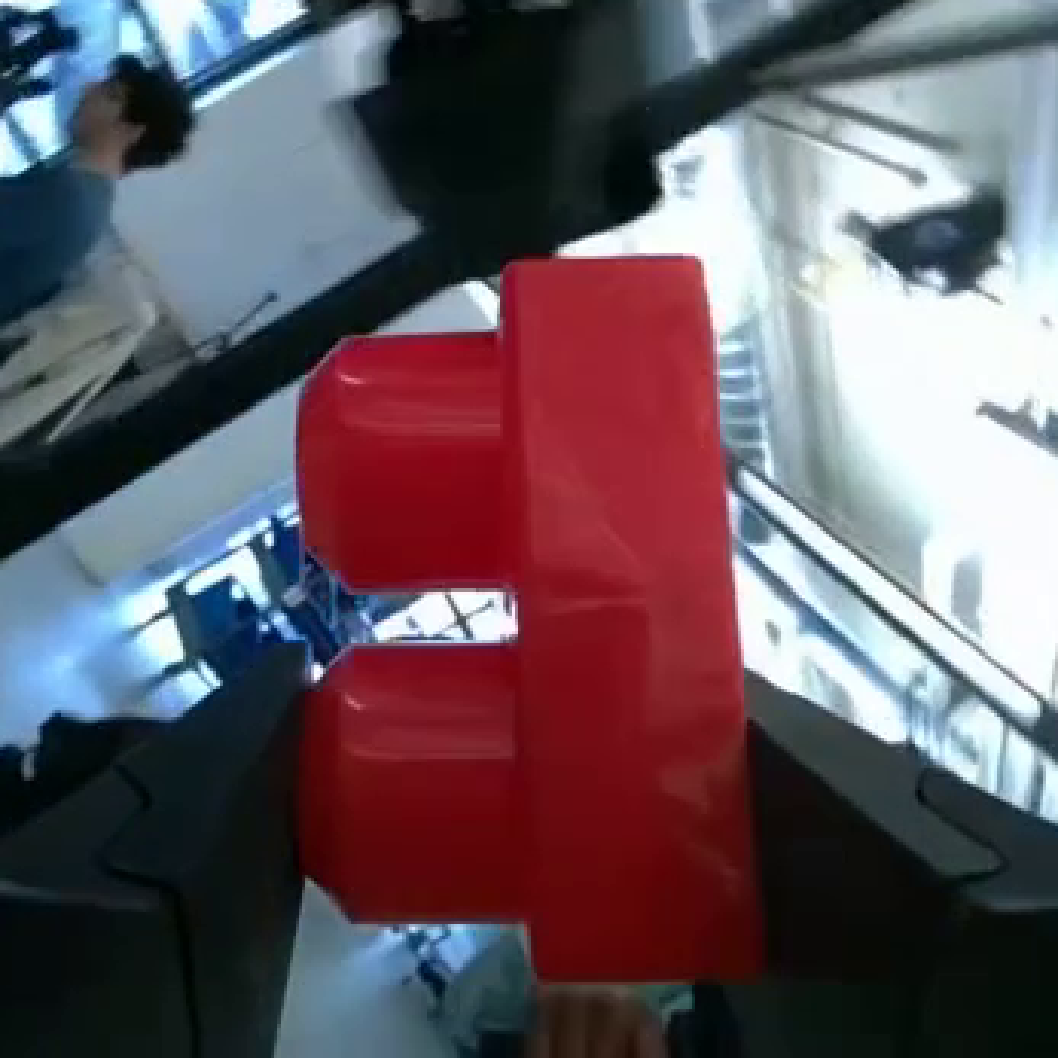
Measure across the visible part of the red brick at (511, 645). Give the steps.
Real size ≈ 5.7 cm
Opposite edges: (487, 334), (537, 975)
Size in pixels = sqrt((537 - 487)^2 + (975 - 334)^2) = 643 px
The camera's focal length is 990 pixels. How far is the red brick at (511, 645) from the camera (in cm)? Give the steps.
Depth = focal length * real size / size in pixels = 990 * 5.7 / 643 = 8.8 cm
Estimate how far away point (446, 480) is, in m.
0.091
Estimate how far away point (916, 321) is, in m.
2.989
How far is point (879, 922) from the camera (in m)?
0.065
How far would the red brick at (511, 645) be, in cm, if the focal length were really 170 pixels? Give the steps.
Depth = focal length * real size / size in pixels = 170 * 5.7 / 643 = 1.5 cm
